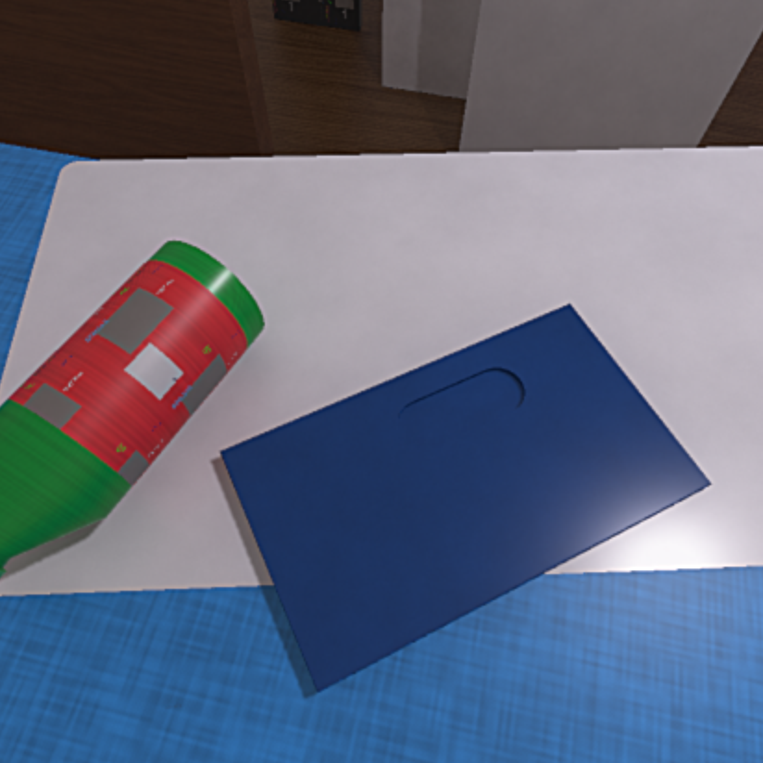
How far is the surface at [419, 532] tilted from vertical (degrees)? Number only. 90
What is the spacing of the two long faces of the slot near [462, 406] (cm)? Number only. 2.8
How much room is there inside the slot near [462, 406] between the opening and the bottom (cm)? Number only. 0.3
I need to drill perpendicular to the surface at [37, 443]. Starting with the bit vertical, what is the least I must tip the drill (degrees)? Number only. 18
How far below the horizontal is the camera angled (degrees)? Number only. 59
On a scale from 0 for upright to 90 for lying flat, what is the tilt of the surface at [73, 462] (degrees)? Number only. 46
